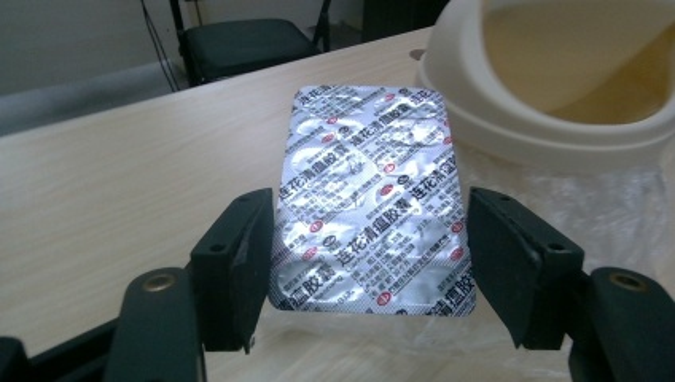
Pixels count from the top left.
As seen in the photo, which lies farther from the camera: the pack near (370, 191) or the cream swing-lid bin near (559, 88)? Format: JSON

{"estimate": "cream swing-lid bin"}

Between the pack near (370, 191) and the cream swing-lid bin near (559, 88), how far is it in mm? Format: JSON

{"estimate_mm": 163}

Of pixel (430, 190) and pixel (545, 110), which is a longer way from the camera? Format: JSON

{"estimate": "pixel (545, 110)"}

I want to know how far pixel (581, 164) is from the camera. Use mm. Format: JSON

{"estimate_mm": 154}

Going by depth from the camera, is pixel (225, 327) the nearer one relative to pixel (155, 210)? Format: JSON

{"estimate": true}

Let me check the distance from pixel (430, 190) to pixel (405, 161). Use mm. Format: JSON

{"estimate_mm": 13}

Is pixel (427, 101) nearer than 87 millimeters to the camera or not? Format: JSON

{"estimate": false}

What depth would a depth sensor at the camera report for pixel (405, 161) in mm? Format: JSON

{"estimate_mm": 107}

